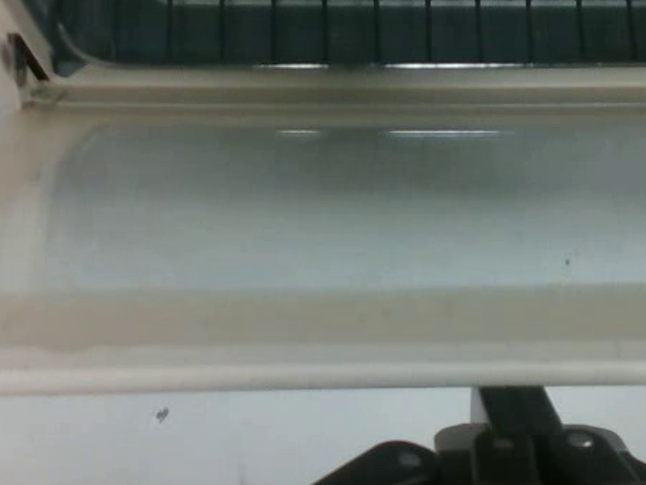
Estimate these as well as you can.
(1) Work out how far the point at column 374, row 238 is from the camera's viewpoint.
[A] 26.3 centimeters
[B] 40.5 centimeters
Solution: B
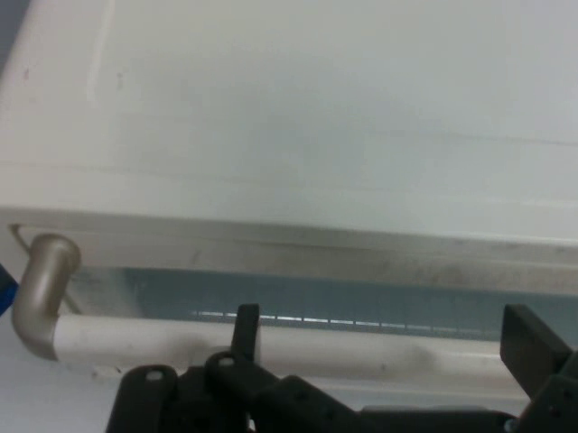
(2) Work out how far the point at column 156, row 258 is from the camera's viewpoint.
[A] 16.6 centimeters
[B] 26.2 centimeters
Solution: B
